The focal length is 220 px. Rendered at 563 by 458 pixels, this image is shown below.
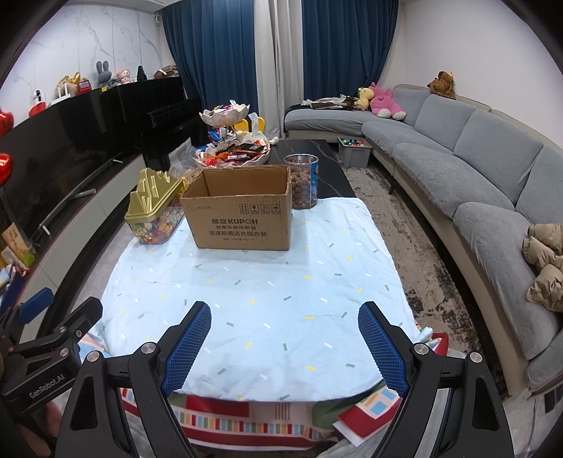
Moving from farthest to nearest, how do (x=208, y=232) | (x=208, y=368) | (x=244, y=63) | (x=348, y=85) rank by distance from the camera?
(x=348, y=85)
(x=244, y=63)
(x=208, y=232)
(x=208, y=368)

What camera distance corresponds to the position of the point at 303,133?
6.214 feet

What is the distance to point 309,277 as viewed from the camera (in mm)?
439

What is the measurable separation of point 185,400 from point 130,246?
46.0cm

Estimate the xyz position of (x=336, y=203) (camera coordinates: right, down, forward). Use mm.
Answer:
(152, -115, 624)

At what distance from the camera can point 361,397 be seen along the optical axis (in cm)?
26.0

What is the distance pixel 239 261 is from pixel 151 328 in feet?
0.811

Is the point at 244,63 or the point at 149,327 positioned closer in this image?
the point at 149,327

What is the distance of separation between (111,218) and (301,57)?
2.645m

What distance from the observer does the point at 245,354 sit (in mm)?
323

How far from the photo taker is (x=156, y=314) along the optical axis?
37.8 centimetres

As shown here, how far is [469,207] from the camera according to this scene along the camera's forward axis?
2.135 feet

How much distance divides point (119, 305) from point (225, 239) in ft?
1.027

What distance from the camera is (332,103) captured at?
1.873 m

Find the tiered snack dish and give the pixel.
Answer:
[232, 141]

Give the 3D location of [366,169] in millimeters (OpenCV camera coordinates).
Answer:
(727, -651, 1760)

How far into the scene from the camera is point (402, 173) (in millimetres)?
1196

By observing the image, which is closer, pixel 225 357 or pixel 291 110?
pixel 225 357
